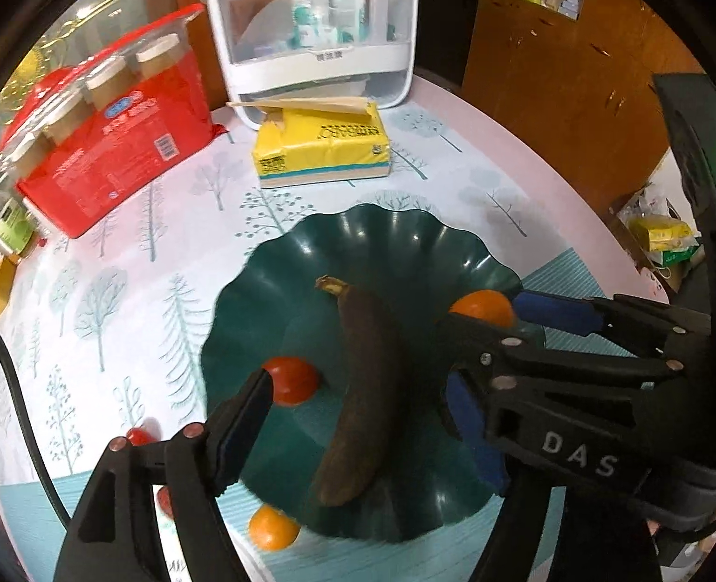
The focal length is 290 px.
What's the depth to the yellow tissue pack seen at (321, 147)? 0.241 m
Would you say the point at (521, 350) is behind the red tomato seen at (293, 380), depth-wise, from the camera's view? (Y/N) N
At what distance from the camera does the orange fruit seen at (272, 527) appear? 0.118 m
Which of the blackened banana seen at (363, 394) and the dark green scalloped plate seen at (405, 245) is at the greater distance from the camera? the dark green scalloped plate
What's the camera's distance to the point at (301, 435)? 0.166 m
